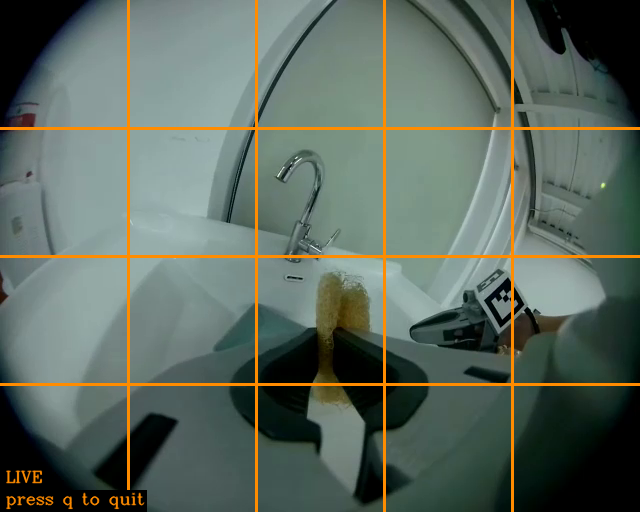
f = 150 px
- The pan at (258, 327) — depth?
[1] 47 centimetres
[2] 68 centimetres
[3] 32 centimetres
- 3
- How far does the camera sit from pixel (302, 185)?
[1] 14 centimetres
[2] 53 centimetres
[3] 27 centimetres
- 2
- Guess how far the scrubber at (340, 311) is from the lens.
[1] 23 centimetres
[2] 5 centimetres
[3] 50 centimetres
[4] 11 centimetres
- 4
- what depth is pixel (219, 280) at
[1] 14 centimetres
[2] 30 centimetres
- 2
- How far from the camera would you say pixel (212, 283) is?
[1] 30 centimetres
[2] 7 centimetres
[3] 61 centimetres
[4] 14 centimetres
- 1
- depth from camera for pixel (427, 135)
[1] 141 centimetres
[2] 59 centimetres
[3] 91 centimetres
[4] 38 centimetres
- 2
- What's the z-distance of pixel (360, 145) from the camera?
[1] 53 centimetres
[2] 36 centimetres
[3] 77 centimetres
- 1
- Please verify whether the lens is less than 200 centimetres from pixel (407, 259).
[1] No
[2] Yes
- 2
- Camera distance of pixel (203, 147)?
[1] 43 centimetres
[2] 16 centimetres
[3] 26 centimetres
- 3
